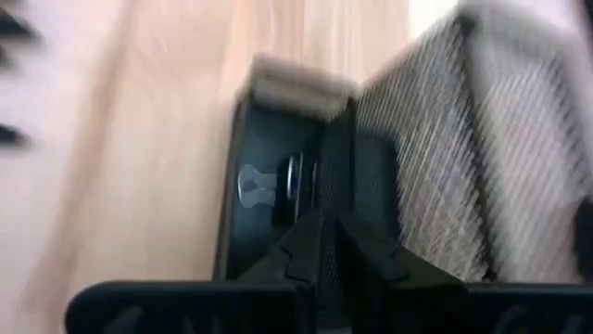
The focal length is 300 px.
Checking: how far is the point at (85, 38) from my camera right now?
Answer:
14.6cm
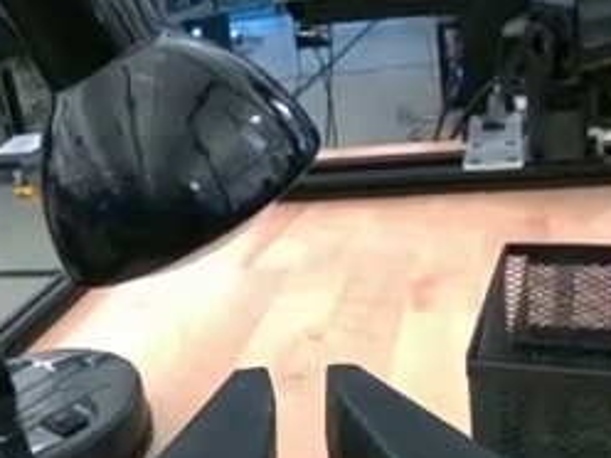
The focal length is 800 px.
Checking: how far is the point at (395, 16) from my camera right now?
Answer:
128.9cm
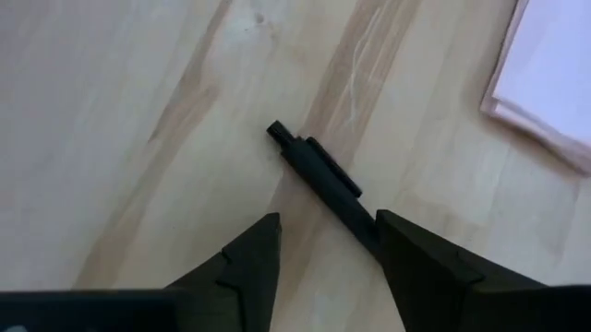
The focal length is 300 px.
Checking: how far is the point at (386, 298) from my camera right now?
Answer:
11.8cm
